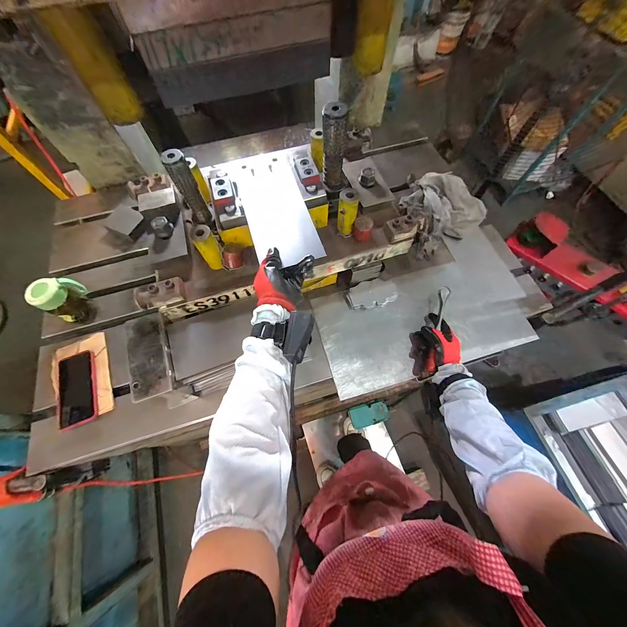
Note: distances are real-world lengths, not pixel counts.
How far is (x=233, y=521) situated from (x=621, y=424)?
5.509ft

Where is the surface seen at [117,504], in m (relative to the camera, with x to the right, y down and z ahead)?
(-0.823, 0.803, 1.103)

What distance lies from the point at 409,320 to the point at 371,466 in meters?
0.408

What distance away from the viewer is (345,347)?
0.631 meters

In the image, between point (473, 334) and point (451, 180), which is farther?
point (451, 180)

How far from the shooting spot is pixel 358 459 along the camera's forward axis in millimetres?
806

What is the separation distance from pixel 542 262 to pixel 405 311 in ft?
2.498

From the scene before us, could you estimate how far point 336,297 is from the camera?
69.1cm

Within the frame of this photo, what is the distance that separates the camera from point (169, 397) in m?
0.571

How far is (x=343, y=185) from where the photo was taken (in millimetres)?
602

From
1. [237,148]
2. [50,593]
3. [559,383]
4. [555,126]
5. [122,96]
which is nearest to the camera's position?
[122,96]

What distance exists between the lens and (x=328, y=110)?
1.545 ft

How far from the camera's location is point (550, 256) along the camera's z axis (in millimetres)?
996

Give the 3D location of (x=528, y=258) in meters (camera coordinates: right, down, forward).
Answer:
(0.857, -0.221, 1.049)

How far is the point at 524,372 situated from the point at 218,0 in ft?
6.919

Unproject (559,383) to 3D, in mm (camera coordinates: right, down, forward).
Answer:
(1366, 388, 1461)

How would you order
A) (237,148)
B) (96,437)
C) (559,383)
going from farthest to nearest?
(559,383)
(237,148)
(96,437)

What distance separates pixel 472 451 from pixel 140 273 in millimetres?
853

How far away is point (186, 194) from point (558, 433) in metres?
1.665

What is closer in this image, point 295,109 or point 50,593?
point 50,593

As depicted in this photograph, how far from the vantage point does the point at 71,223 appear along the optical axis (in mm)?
830

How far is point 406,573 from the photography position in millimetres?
219

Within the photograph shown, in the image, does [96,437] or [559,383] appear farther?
[559,383]
